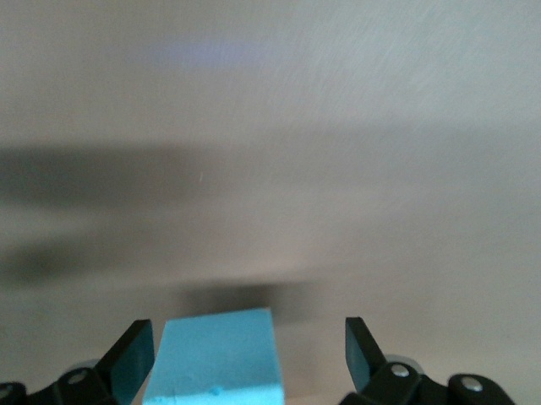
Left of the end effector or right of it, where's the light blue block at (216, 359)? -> Should be left.
